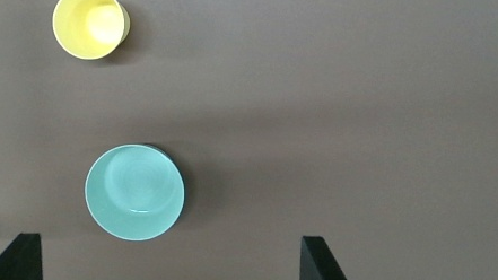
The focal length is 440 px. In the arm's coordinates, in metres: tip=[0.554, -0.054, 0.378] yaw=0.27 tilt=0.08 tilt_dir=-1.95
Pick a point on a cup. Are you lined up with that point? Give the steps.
Cup: at (88, 22)
Where the gripper would land: (207, 80)
Error right in the picture ≈ -0.142 m
Error up in the picture ≈ 0.076 m
Picture right, in the arm's axes = (cos(yaw), sin(yaw)) = (cos(0.27), sin(0.27)) = (0.964, 0.267)
Picture up, in the arm's axes = (-sin(yaw), cos(yaw)) = (-0.267, 0.964)
Move = error right × picture right + error up × picture up = -0.142 × (0.964, 0.267) + 0.076 × (-0.267, 0.964) = (-0.157, 0.035) m
Target = tip + move = (0.554, -0.054) + (-0.157, 0.035) = (0.397, -0.019) m
Distance to move = √((-0.157)² + 0.035²) = 0.161 m
Lined up (within 0.02 m)? 0.161 ≥ 0.02, so no
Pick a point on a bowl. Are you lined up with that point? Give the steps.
Bowl: at (131, 192)
Where the gripper would land: (207, 80)
Error right in the picture ≈ -0.102 m
Error up in the picture ≈ -0.147 m
Picture right, in the arm's axes = (cos(yaw), sin(yaw)) = (cos(0.27), sin(0.27)) = (0.964, 0.267)
Picture up, in the arm's axes = (-sin(yaw), cos(yaw)) = (-0.267, 0.964)
Move = error right × picture right + error up × picture up = -0.102 × (0.964, 0.267) + (-0.147) × (-0.267, 0.964) = (-0.059, -0.169) m
Target = tip + move = (0.554, -0.054) + (-0.059, -0.169) = (0.495, -0.223) m
Distance to move = √((-0.059)² + (-0.169)²) = 0.179 m
Lined up (within 0.02 m)? 0.179 ≥ 0.02, so no
